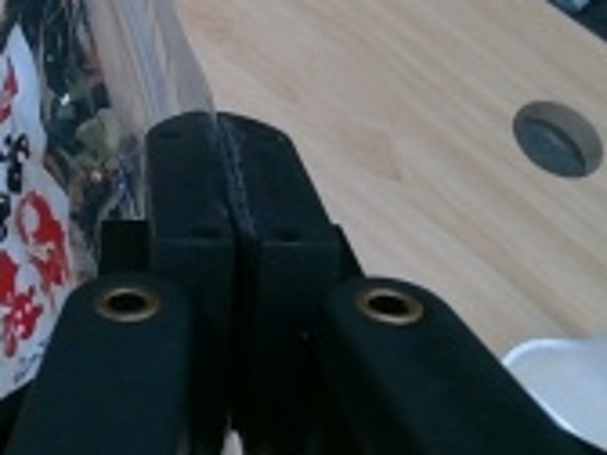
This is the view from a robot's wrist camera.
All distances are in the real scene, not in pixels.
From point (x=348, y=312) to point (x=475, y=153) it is 37.2 centimeters.
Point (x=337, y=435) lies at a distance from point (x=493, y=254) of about 34.4 centimeters.
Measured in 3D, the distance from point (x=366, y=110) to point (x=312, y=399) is 35.6 centimeters.
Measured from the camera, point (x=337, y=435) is 8.0 centimeters away.
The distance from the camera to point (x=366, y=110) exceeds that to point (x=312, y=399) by 34.5 centimeters.
